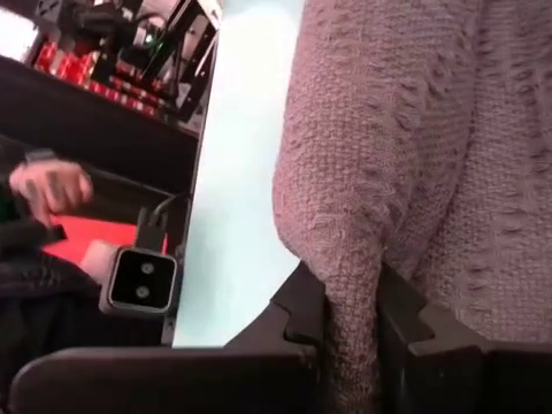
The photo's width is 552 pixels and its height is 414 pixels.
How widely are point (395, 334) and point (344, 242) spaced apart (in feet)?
0.088

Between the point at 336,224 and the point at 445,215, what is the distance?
0.197ft

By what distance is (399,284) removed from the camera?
0.082 meters

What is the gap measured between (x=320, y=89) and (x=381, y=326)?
6.4 centimetres

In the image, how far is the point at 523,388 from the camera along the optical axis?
35 mm

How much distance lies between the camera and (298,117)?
0.102 metres

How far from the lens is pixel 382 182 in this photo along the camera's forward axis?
9.6 cm

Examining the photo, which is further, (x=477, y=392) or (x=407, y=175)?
(x=407, y=175)

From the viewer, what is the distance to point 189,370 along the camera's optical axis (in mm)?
35

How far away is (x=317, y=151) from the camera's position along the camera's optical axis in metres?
0.097

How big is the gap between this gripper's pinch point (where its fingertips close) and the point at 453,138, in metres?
0.064

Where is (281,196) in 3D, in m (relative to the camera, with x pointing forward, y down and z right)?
(0.101, -0.003, 0.002)

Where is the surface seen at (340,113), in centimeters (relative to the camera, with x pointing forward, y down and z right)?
(9.9, -2.5, 1.7)

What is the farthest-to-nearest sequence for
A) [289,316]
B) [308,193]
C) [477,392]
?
[308,193] > [289,316] > [477,392]

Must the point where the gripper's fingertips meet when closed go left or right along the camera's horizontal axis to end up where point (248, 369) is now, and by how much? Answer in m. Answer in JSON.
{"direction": "left", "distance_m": 0.019}

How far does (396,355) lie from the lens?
0.067 meters

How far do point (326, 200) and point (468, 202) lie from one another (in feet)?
0.212

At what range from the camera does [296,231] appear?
0.310ft

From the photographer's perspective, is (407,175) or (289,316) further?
(407,175)

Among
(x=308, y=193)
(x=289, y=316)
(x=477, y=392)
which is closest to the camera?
(x=477, y=392)

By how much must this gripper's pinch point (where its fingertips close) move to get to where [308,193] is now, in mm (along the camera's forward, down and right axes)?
(-14, -22, -8)

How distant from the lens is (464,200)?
12.8cm

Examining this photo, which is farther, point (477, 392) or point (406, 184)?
point (406, 184)

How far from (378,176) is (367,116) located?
1.7 cm

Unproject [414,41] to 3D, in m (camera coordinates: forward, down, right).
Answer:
(0.111, -0.050, 0.042)
